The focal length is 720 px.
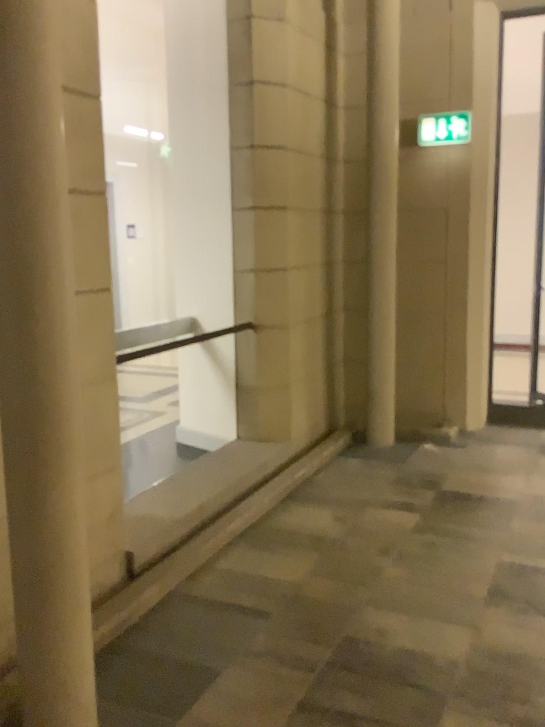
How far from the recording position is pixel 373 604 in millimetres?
3003

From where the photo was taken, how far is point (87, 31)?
9.46 feet

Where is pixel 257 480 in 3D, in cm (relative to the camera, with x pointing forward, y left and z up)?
(438, 9, -70)

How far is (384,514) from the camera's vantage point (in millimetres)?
3919

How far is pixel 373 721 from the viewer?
2.28 meters

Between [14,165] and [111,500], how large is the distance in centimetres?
193

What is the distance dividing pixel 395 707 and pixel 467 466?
252cm

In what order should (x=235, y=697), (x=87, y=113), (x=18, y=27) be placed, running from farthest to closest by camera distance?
(x=87, y=113), (x=235, y=697), (x=18, y=27)

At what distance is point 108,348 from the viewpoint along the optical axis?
10.8 ft

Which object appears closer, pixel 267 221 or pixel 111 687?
pixel 111 687

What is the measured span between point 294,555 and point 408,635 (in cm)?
81

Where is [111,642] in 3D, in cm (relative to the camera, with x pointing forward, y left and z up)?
(276, 60, -105)

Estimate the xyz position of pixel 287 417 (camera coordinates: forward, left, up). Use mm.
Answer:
(4977, -106, -374)

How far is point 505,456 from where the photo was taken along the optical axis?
15.9 ft

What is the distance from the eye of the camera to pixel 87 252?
9.83 ft

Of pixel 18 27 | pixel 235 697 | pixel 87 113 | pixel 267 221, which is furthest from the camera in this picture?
pixel 267 221

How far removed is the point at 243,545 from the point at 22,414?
1.80 m

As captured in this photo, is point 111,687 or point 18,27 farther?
point 111,687

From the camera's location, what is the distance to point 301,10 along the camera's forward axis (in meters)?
4.71

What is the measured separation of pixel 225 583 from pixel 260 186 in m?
2.62

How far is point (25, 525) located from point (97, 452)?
1085 mm

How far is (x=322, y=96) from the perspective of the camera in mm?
4930

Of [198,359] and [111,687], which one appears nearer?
[111,687]
